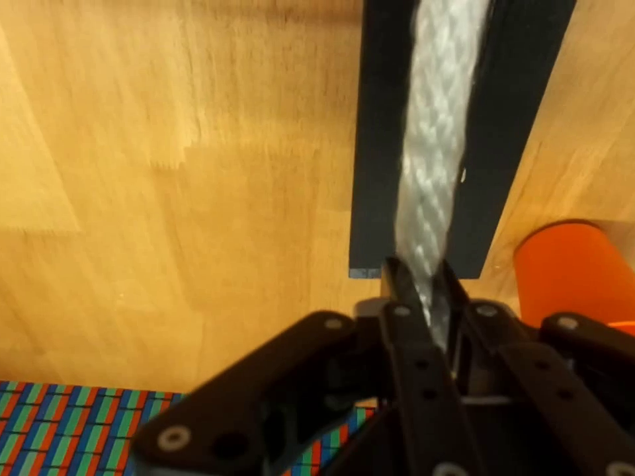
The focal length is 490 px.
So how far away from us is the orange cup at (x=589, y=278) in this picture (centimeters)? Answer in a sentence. In camera coordinates, the orange cup at (x=589, y=278) has a depth of 25.2 cm.
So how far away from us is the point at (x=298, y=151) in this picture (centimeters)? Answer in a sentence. In camera coordinates, the point at (x=298, y=151) has a depth of 26.8 cm.
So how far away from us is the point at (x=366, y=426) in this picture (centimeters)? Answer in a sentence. In camera coordinates, the point at (x=366, y=426) has a depth of 9.0 cm.
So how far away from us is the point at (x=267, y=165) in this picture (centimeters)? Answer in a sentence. In camera coordinates, the point at (x=267, y=165) has a depth of 27.7 cm.
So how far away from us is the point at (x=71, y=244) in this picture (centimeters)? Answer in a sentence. In camera coordinates, the point at (x=71, y=244) has a depth of 33.4 cm.
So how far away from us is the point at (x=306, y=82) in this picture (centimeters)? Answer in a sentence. In camera coordinates, the point at (x=306, y=82) has a depth of 24.0 cm.
